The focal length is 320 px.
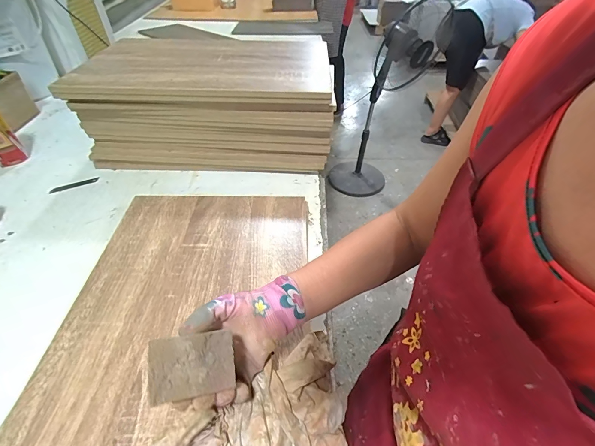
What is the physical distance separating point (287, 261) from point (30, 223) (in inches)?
21.32

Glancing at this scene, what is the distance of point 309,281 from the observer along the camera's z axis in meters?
0.375

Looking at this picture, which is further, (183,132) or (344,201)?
(344,201)

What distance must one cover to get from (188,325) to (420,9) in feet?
5.506

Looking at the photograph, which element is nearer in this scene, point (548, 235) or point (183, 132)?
point (548, 235)

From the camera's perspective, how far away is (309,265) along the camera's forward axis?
39.4 cm

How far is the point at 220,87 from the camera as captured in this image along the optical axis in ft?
2.107

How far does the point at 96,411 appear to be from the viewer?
0.371 meters

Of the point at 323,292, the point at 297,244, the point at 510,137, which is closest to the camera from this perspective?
the point at 510,137

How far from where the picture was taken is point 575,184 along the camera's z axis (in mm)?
159

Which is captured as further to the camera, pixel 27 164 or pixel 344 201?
pixel 344 201

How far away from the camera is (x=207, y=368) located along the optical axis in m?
0.280

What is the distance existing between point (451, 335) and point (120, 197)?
0.700 metres

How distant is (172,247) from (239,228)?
0.394 ft

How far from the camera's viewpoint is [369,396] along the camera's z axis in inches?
17.93

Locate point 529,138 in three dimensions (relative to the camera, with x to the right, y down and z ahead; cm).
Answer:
(14.5, -5.3, 20.0)

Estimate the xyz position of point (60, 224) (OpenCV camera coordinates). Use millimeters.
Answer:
(-477, 2, 645)

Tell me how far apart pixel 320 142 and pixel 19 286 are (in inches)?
25.15

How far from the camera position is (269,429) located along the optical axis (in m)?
0.318

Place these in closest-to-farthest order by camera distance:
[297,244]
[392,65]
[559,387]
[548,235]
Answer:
[559,387], [548,235], [297,244], [392,65]

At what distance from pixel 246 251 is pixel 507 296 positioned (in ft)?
1.374

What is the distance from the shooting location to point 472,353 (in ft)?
0.716

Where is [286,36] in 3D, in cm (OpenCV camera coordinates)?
(-6.6, -113.7, 195.7)
